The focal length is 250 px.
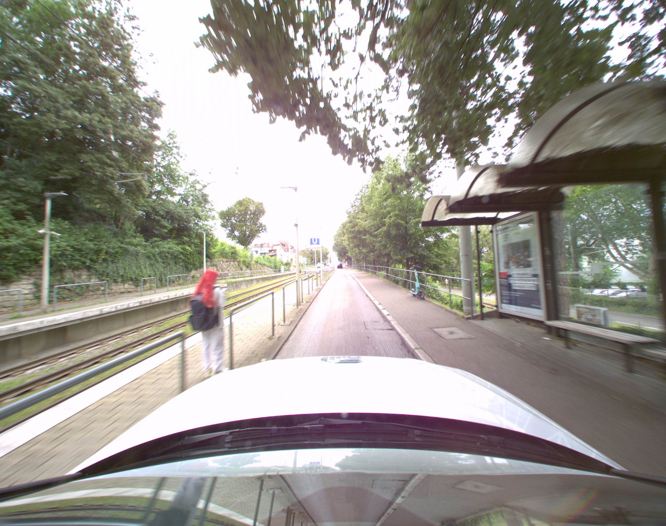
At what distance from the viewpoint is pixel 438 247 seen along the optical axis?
13.4 metres

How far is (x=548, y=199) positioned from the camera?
171 inches

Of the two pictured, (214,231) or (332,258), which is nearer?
(214,231)

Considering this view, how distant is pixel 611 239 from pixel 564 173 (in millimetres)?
34513

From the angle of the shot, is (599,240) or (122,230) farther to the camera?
(599,240)

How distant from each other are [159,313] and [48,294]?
4.15m

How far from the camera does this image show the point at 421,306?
7.84 m

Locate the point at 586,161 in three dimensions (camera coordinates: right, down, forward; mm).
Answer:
(2809, -1115, 2806)

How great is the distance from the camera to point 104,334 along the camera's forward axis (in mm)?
10090

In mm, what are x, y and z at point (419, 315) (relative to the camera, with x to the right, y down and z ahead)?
(2218, 1424, 6726)

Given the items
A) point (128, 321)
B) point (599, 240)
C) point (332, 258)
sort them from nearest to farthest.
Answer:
point (128, 321), point (599, 240), point (332, 258)

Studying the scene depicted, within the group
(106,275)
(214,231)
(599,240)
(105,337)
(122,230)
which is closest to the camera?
(105,337)

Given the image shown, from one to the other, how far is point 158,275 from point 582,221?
4095 centimetres

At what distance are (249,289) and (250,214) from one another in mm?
31418

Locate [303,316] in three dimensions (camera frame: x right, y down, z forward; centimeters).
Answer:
(-96, 154, 703)

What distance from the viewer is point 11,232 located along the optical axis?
392 inches

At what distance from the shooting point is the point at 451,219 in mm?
5930

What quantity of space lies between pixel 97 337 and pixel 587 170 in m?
14.4

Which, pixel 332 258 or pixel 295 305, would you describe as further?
pixel 332 258

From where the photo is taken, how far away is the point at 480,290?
5.87m

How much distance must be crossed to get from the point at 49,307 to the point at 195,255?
1146 cm

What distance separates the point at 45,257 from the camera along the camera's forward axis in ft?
34.7

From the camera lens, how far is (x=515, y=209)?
4.45m
